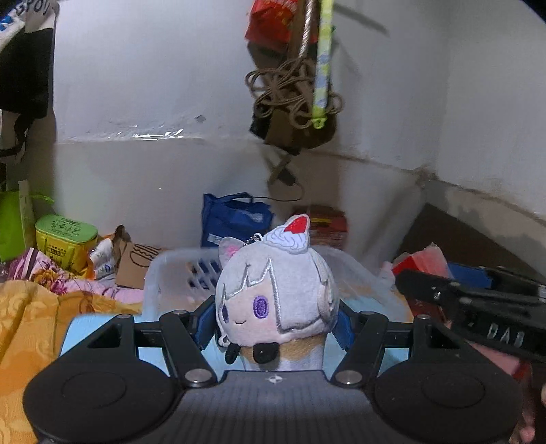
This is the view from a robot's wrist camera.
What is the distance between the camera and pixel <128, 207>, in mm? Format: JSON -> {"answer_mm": 878}
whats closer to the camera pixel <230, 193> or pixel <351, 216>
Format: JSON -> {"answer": "pixel <230, 193>"}
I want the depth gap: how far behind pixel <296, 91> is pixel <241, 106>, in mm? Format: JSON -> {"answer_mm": 188}
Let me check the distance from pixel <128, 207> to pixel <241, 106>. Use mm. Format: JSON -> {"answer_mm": 583}
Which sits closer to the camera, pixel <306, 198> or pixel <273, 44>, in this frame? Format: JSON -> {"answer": "pixel <273, 44>"}
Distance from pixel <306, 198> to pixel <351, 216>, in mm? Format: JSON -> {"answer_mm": 259}
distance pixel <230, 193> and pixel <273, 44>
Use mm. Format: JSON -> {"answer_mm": 583}
